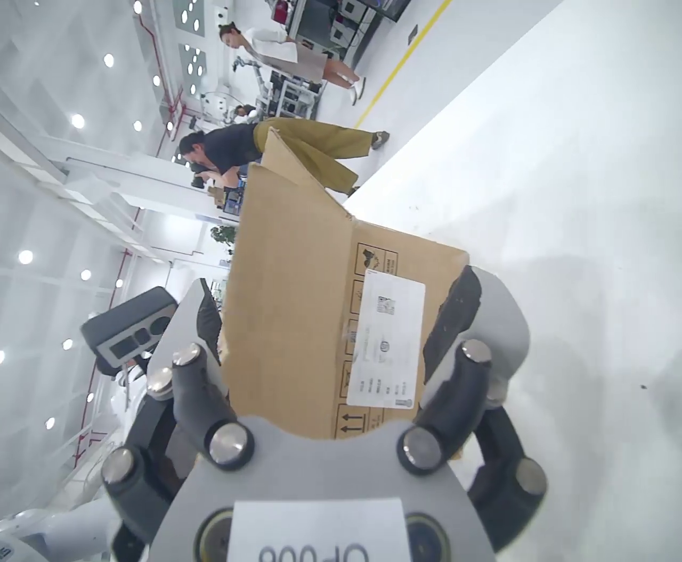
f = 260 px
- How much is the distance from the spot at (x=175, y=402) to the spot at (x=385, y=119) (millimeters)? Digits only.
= 2430
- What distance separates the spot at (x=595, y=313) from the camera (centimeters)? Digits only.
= 17.9
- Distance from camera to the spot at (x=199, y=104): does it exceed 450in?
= no
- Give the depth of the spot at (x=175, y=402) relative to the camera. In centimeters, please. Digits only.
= 6.9
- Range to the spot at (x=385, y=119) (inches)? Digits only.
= 81.5
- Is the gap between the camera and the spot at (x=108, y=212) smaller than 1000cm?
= yes
